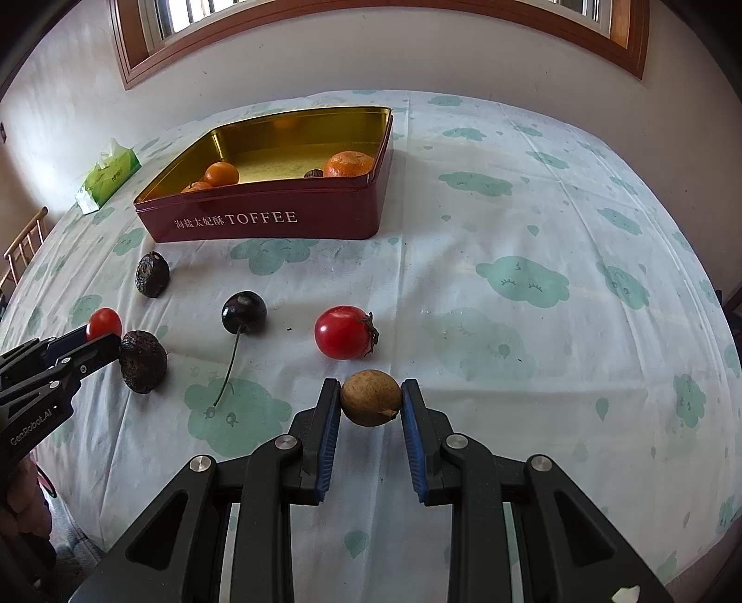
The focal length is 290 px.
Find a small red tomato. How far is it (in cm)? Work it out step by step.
Position in the image: (346, 333)
Edge pixels: (315, 338), (373, 326)
Span in pixels = √((373 − 315)² + (338 − 326)²) = 59 px
Actual span ≈ 2.9 cm
Depth = focal length × actual span / span in pixels = 290 × 2.9 / 59 = 14.3 cm
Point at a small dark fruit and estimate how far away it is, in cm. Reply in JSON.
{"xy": [143, 359], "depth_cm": 13.0}
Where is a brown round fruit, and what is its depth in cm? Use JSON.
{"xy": [369, 394], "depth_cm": 10.9}
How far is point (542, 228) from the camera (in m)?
0.206
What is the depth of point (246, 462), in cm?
7.3
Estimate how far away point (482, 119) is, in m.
0.358
